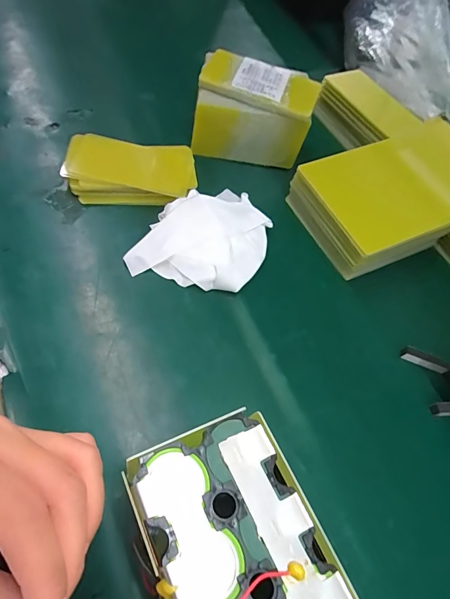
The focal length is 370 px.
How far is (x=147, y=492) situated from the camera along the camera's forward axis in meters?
0.157

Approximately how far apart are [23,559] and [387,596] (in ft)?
0.948

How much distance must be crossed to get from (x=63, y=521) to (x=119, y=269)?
281 millimetres

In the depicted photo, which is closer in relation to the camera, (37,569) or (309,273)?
(37,569)

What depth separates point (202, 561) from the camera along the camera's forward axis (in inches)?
5.89

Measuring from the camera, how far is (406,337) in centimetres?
41.1

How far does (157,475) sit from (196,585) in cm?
4.6

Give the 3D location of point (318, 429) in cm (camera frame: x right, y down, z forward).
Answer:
(8.5, 12.2, 34.3)

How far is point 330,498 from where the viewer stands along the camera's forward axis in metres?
0.311

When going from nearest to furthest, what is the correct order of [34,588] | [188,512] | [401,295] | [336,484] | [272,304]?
[34,588]
[188,512]
[336,484]
[272,304]
[401,295]

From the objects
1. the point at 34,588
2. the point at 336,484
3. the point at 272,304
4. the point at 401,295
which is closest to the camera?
the point at 34,588

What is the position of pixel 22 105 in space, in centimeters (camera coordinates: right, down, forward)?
(-26.7, -25.2, 46.8)

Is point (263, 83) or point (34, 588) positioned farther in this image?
point (263, 83)

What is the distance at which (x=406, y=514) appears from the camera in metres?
0.318

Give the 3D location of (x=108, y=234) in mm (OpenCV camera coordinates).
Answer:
(-131, -71, 399)

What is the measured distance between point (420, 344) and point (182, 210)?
290mm

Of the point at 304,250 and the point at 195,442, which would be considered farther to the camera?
the point at 304,250

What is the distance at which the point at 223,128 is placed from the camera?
1.478 ft

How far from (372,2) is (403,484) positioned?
74.9 cm

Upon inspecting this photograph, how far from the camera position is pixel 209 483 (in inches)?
6.54

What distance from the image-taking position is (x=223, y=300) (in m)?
0.382

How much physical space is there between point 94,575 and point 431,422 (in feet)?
1.068

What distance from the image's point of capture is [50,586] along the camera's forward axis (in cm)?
10.9
